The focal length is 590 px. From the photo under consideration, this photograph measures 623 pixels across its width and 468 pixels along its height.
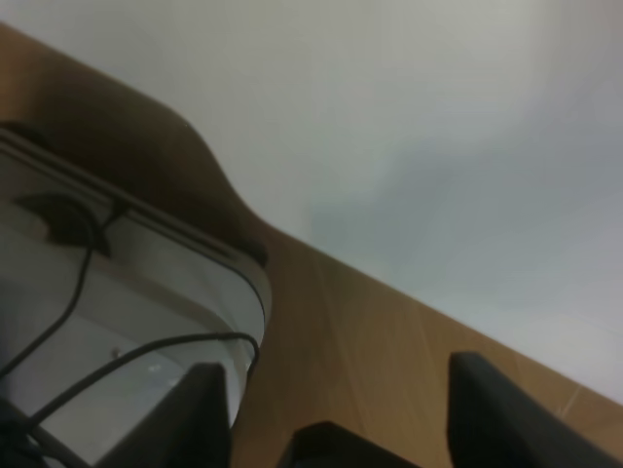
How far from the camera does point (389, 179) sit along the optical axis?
0.916ft

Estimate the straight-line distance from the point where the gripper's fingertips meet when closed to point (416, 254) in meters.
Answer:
0.18

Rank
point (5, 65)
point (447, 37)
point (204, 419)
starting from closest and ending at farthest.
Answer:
point (204, 419) → point (447, 37) → point (5, 65)

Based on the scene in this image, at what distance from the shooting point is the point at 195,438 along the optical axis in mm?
94

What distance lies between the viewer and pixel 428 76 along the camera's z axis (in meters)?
0.27

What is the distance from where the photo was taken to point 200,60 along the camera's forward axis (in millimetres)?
271

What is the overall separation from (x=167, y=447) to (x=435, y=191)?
21.5 cm

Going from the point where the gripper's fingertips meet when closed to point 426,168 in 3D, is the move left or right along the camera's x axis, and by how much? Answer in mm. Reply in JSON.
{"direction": "right", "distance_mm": 50}

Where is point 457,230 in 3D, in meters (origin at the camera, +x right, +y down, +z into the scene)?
(0.068, -0.002, 0.283)

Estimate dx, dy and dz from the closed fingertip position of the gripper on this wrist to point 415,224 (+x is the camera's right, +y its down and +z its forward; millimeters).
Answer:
(46, -35, 164)

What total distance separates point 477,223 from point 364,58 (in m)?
0.09

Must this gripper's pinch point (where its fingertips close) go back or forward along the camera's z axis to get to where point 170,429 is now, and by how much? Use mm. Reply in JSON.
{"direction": "back", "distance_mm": 30}

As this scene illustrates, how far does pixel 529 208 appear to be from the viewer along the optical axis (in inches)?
10.98

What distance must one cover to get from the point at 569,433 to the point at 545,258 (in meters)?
0.21

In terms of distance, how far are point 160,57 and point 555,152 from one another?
185 mm

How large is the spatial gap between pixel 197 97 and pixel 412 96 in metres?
0.10

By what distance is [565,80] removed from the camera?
0.874 feet

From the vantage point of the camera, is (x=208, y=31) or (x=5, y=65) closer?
(x=208, y=31)

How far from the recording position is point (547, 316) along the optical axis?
0.29 metres

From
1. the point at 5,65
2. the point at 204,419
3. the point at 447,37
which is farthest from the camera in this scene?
the point at 5,65

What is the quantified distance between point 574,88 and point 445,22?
65 mm

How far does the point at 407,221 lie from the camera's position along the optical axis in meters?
0.28

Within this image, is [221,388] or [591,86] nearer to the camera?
[221,388]

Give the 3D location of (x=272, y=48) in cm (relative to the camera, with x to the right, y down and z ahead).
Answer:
(-1.9, -8.4, 26.8)

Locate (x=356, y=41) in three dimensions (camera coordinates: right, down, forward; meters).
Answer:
(0.019, -0.086, 0.266)

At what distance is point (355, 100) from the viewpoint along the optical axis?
272mm

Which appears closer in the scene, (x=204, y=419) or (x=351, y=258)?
(x=204, y=419)
